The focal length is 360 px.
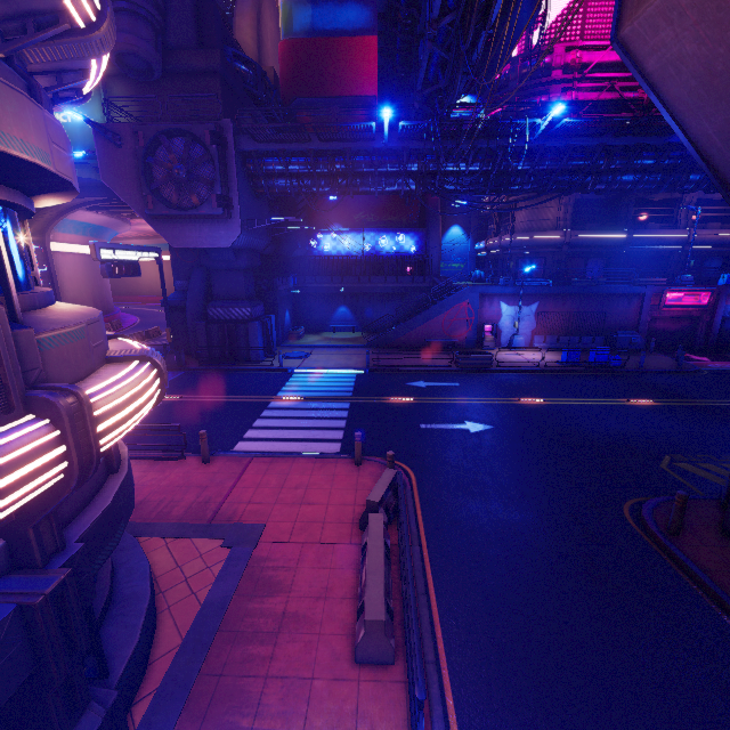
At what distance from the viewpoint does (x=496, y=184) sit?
2080cm

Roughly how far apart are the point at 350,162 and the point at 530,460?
17636 mm

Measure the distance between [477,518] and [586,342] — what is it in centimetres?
2357

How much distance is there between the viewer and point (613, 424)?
14.8 metres

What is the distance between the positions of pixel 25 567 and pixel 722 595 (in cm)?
1091

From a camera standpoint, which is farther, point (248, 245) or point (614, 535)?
point (248, 245)

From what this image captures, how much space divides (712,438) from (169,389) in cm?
2409

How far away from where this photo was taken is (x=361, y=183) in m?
20.1

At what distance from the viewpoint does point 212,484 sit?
10.5 m

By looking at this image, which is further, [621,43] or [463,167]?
[463,167]

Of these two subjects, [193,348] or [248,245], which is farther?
[193,348]

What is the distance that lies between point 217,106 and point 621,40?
22.9 meters

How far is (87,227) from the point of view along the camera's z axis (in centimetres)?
3462

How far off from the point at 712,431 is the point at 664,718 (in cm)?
1308

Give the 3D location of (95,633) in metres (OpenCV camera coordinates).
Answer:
(-3.45, 3.44, 4.67)

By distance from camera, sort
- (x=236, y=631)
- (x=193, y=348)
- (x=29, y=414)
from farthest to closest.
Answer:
(x=193, y=348), (x=236, y=631), (x=29, y=414)

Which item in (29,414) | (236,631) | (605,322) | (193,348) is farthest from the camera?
(605,322)

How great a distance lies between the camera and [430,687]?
5.39m

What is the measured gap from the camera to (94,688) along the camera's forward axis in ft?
15.3

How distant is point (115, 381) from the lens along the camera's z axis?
4359 millimetres

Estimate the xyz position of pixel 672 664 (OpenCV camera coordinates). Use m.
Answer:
(4.94, 4.82, 5.87)

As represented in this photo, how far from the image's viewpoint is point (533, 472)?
11.4 metres

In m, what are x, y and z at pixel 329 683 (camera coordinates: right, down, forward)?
(-0.54, 4.76, 5.45)
